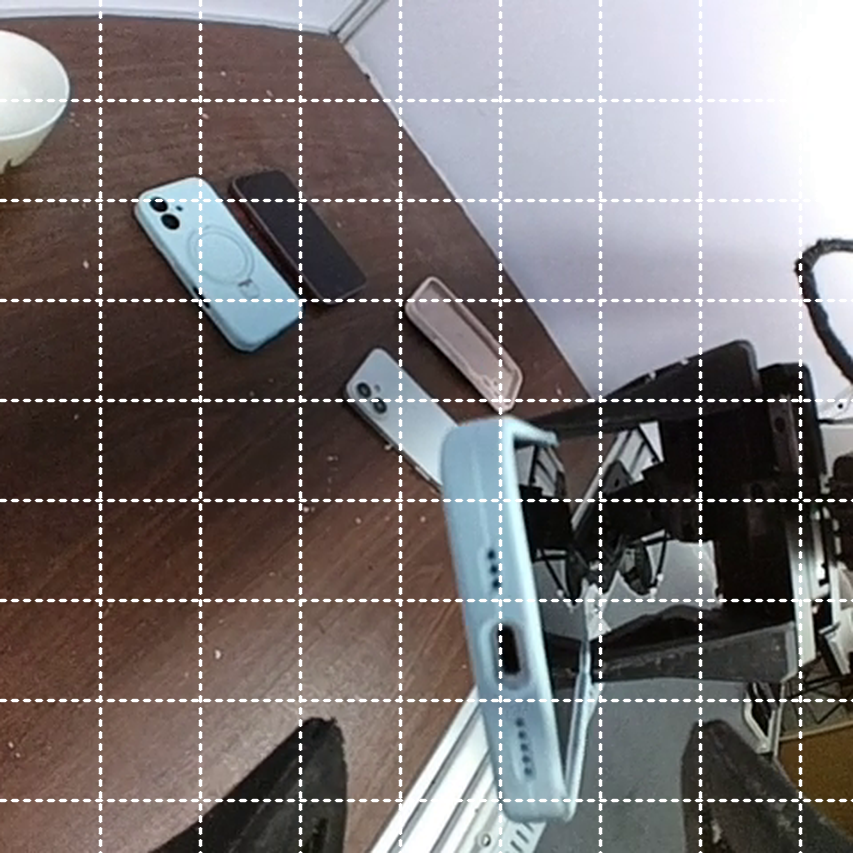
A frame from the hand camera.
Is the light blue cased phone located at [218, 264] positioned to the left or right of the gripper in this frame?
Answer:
Left
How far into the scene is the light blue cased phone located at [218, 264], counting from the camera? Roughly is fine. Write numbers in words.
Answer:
Three hundred ninety-five millimetres
